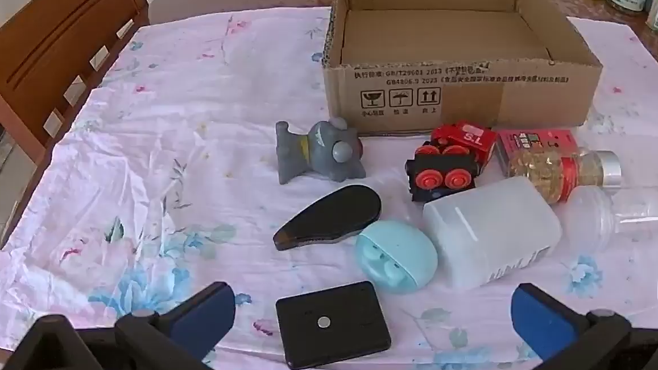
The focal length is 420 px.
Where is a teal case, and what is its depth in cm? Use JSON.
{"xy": [396, 257], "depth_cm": 28.1}
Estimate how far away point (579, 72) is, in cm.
33.6
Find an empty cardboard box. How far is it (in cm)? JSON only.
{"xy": [464, 89], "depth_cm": 35.0}
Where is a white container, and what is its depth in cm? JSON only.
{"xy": [493, 231], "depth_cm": 27.0}
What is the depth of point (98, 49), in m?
0.563
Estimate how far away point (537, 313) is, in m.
0.116
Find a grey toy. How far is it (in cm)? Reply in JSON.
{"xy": [319, 151], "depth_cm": 33.1}
